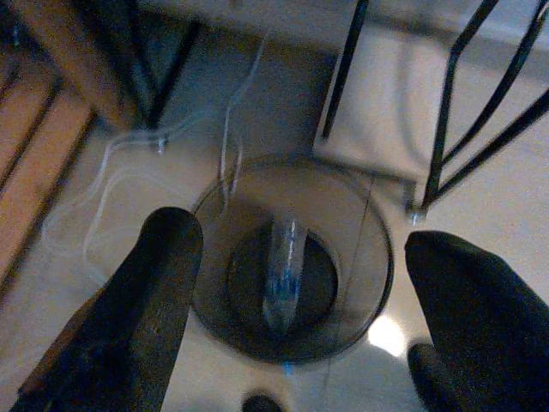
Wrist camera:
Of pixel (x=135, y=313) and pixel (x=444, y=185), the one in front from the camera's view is pixel (x=135, y=313).
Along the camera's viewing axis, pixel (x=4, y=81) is 630 millimeters out.
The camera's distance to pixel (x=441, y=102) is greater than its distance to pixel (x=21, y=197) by 108 millimeters.
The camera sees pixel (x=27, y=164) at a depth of 599 millimeters.
